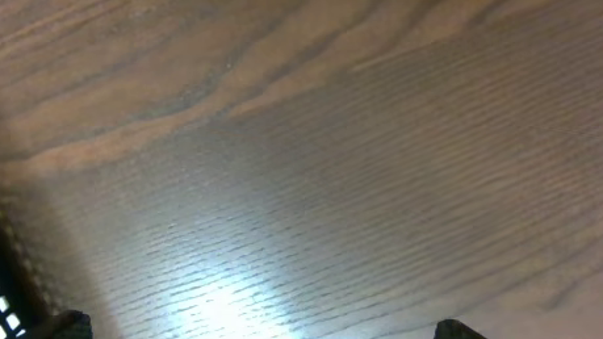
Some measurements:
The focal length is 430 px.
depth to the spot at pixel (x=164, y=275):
260mm
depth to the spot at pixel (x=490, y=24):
248mm
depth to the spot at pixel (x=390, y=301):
271mm
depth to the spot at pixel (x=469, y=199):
263mm
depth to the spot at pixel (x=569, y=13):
249mm
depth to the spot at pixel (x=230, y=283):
263mm
